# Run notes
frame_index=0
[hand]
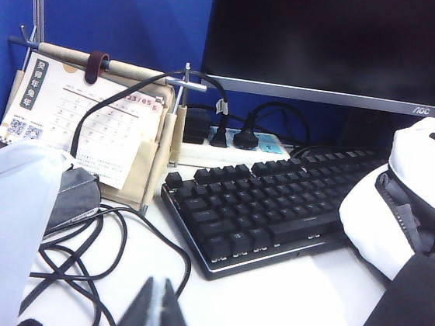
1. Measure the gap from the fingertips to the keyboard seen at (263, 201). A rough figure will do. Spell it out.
Three hundred seventeen millimetres
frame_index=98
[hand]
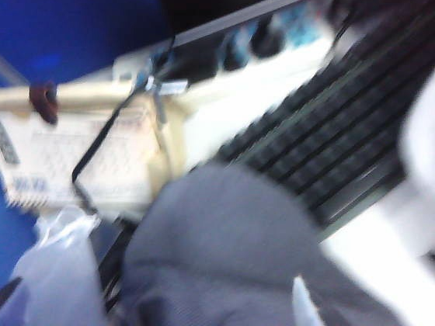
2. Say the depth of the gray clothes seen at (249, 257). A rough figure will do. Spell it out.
Two hundred fifty-six millimetres
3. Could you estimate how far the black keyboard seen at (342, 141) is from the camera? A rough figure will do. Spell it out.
Three hundred forty-five millimetres
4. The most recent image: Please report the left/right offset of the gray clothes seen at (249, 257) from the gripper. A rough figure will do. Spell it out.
Forty-nine millimetres to the right
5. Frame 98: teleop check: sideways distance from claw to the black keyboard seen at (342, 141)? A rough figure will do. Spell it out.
One hundred fifty-three millimetres to the right
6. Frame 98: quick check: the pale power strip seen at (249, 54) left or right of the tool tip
Right
